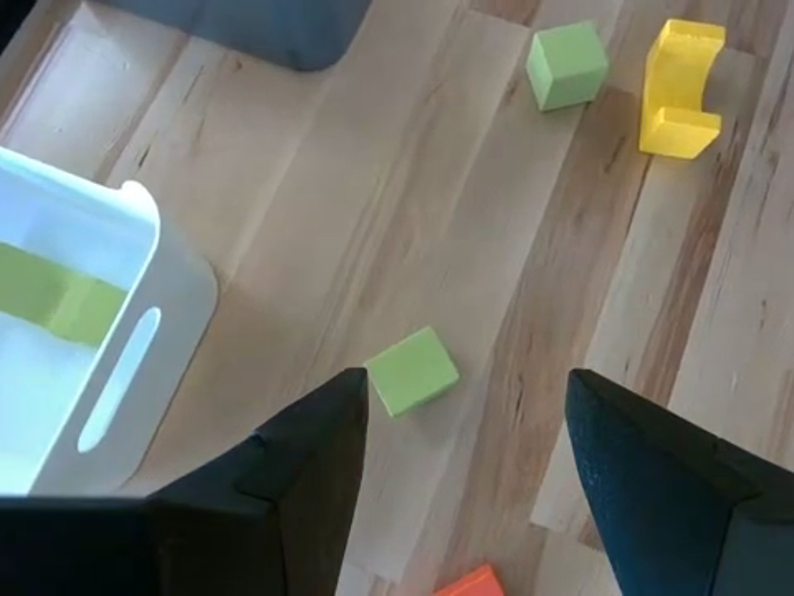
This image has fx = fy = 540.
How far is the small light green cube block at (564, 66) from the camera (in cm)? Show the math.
Physical span ≈ 4.1 cm
Endpoints: (528, 75), (606, 56)
Span in pixels = √((606 − 528)² + (75 − 56)²) = 80 px
Depth = focal length × physical span / span in pixels = 540 × 4.1 / 80 = 27.7 cm
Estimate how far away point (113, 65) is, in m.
0.30
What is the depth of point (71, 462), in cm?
19.4
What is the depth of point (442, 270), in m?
0.28
